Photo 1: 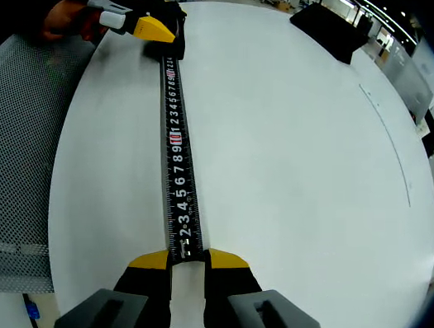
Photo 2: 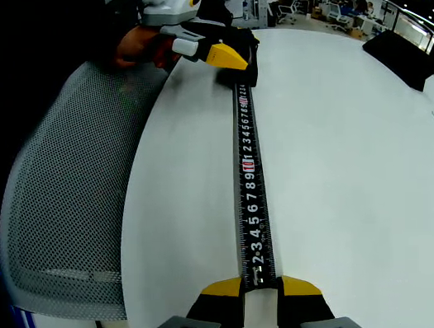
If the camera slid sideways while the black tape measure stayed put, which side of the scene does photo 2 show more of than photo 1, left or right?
Left
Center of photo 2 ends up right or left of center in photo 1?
Left
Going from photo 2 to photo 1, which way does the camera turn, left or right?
Right
